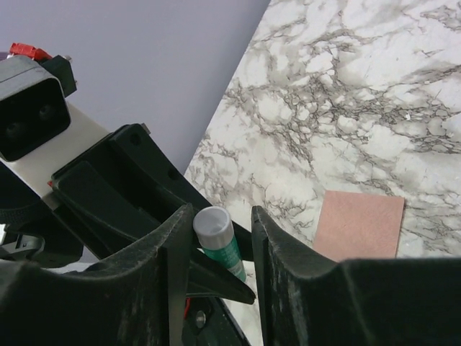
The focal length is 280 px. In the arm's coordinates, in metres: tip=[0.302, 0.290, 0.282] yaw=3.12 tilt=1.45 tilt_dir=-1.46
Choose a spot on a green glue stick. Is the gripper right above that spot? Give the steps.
Green glue stick: pixel (213, 227)
Going straight down, the gripper lands at: (221, 212)
Error right in the picture ≈ 0.000 m
Error up in the picture ≈ -0.010 m
Picture right, in the arm's axes = (cos(yaw), sin(yaw)) = (cos(3.12), sin(3.12)) = (-1.000, 0.022)
Picture up, in the arm's axes = (-sin(yaw), cos(yaw)) = (-0.022, -1.000)
Move = error right × picture right + error up × picture up = 0.000 × (-1.000, 0.022) + (-0.010) × (-0.022, -1.000) = (0.000, 0.010) m
Goal = tip + move = (0.302, 0.290) + (0.000, 0.010) = (0.302, 0.300) m
Distance to move = √(0.000² + 0.010²) = 0.010 m
Lined up (within 0.02 m)? 0.010 < 0.02, so yes
